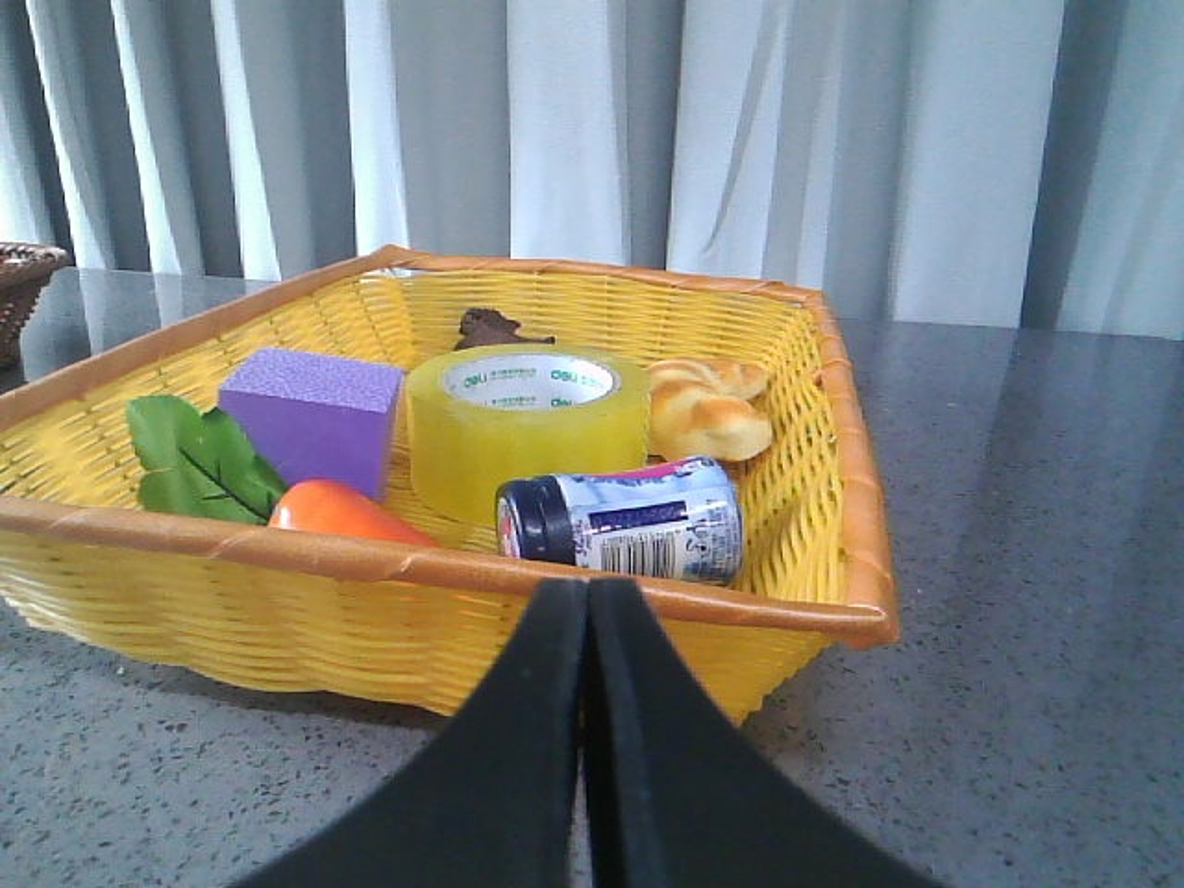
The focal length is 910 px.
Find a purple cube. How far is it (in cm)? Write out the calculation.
Pixel: (311, 415)
Endpoints: (218, 403), (392, 433)
Apparent span = sqrt((392 - 218)**2 + (433 - 403)**2) = 177 px
True span ~ 6.0 cm
Distance from the camera = focal length * true span / apparent span = 910 * 6.0 / 177 = 30.8 cm
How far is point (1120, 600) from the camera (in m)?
0.363
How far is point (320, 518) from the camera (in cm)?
29.5
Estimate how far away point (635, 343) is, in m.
0.574
